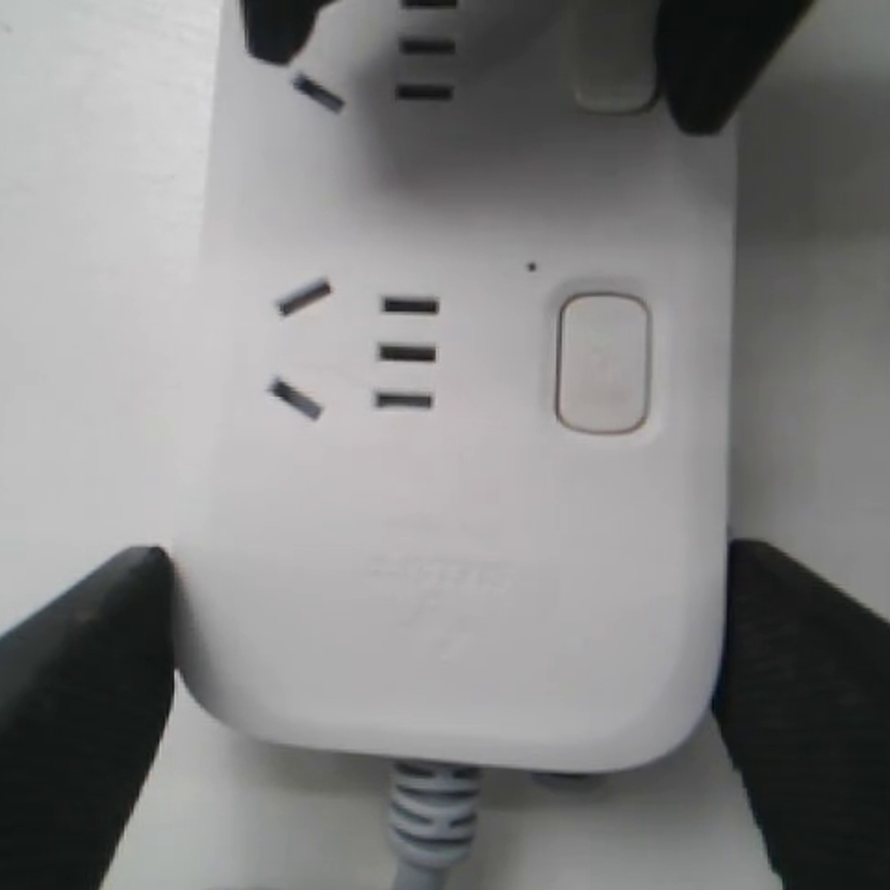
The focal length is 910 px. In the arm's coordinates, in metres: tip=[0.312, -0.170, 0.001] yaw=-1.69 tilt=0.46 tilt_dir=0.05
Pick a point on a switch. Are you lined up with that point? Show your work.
Switch: at (603, 347)
Going straight down, the gripper lands at: (450, 647)
Gap right in the picture ~ 0.020 m
Gap up in the picture ~ 0.038 m
Picture right, in the arm's axes = (cos(yaw), sin(yaw)) = (cos(-1.69), sin(-1.69)) = (-0.119, -0.993)
Picture up, in the arm's axes = (-sin(yaw), cos(yaw)) = (0.993, -0.119)
Move = gap right * picture right + gap up * picture up = 0.020 * (-0.119, -0.993) + 0.038 * (0.993, -0.119) = (0.035, -0.024) m
Goal = tip + move = (0.312, -0.170) + (0.035, -0.024) = (0.347, -0.194) m
Length of the move = sqrt(0.035**2 + (-0.024)**2) = 0.042 m
Lined up (within 0.02 m)? 0.042 >= 0.02, so no
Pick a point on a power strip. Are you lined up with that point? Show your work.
Power strip: at (451, 542)
Going straight down, the gripper lands at: (450, 647)
Gap right in the picture ~ 0.001 m
Gap up in the picture ~ 0.014 m
Picture right, in the arm's axes = (cos(yaw), sin(yaw)) = (cos(-1.69), sin(-1.69)) = (-0.119, -0.993)
Picture up, in the arm's axes = (-sin(yaw), cos(yaw)) = (0.993, -0.119)
Move = gap right * picture right + gap up * picture up = 0.001 * (-0.119, -0.993) + 0.014 * (0.993, -0.119) = (0.014, -0.003) m
Goal = tip + move = (0.312, -0.170) + (0.014, -0.003) = (0.326, -0.173) m
Length of the move = sqrt(0.014**2 + (-0.003)**2) = 0.014 m
Lined up (within 0.02 m)? 0.014 < 0.02, so yes
